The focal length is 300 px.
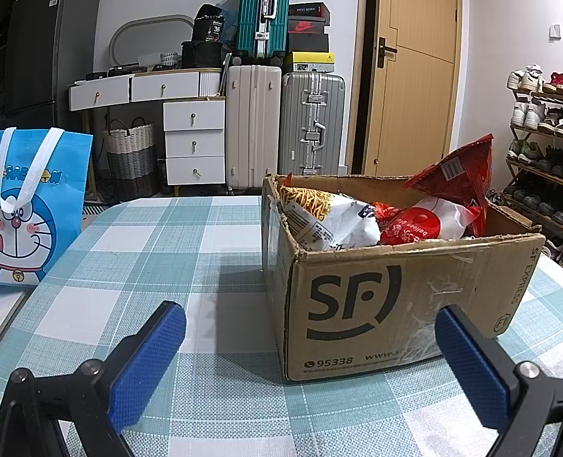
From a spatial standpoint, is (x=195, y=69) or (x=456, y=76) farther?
(x=456, y=76)

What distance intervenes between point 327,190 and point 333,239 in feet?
0.438

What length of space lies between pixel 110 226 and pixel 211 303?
1.078 ft

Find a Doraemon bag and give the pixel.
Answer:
[28,210]

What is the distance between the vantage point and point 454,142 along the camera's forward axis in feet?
9.988

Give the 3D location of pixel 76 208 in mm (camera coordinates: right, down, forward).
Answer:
(-439, -39, 528)

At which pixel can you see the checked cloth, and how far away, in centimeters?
(202, 262), 44.9 centimeters

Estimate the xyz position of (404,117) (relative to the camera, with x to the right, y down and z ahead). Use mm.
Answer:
(1267, -1166, 2794)

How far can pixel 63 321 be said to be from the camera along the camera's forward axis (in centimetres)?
30.2

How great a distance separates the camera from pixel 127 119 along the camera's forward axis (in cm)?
228.7

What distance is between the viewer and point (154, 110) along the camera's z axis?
227.2 centimetres

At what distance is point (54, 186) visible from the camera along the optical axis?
1.599ft

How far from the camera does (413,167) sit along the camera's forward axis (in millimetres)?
3055

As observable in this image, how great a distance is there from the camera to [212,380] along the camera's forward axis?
0.858 feet

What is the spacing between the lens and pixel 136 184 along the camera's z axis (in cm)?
229.6

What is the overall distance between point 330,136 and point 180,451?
2.335 metres

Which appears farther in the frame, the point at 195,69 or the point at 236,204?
the point at 195,69

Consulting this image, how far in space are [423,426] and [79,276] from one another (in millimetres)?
489

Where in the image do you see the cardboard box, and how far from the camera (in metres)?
[396, 301], 0.215 metres

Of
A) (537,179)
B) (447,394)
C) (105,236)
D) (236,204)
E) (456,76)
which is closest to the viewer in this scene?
(447,394)
